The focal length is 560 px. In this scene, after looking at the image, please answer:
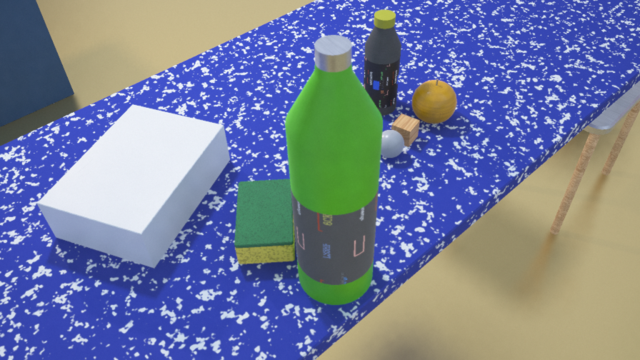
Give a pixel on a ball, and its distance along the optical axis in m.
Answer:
(391, 143), 0.781 m

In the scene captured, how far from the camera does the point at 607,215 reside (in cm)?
190.9

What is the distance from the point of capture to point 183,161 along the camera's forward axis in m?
0.72

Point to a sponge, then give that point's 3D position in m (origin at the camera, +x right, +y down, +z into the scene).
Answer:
(264, 222), at (-0.067, 0.051, 0.679)

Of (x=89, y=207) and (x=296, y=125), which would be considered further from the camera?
(x=89, y=207)

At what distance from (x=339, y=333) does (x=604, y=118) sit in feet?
4.09

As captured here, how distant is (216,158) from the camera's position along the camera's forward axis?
771mm

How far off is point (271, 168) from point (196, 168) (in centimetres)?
11.9

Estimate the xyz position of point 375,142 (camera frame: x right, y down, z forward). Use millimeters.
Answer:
(48, -33, 489)

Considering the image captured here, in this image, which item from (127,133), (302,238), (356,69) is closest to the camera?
(302,238)

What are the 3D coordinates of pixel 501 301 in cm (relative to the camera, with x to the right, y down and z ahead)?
(54.4, 36.4, 168.1)

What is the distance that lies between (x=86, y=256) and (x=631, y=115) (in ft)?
5.83

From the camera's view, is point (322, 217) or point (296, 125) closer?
point (296, 125)

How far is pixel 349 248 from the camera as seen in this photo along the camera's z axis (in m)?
0.57

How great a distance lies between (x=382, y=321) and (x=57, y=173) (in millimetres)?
1095

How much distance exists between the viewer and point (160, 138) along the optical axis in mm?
752

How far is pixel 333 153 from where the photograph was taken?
1.557 feet

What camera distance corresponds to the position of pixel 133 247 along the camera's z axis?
66.3 centimetres

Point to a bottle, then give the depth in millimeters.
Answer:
(334, 176), 494 millimeters

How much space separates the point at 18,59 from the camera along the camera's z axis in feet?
7.33
